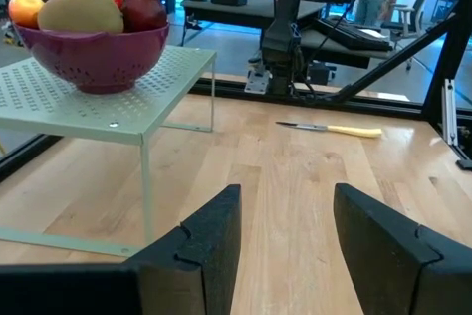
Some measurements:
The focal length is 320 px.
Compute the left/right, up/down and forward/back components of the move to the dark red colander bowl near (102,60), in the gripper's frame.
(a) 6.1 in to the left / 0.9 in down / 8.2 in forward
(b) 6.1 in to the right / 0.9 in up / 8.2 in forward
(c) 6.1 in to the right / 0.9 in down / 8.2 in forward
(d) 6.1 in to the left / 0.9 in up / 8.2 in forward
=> d
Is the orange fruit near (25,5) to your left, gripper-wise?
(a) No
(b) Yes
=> b
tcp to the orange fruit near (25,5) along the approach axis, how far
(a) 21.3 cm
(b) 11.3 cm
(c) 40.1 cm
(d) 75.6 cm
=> a
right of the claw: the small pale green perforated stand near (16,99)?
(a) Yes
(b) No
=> b
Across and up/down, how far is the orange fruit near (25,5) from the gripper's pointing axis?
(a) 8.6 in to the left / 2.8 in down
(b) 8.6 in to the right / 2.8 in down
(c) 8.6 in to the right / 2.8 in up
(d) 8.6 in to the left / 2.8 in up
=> d
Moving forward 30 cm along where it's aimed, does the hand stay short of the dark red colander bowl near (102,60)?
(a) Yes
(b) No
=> b
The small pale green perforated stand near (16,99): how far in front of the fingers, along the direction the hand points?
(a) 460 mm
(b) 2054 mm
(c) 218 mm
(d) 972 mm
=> c
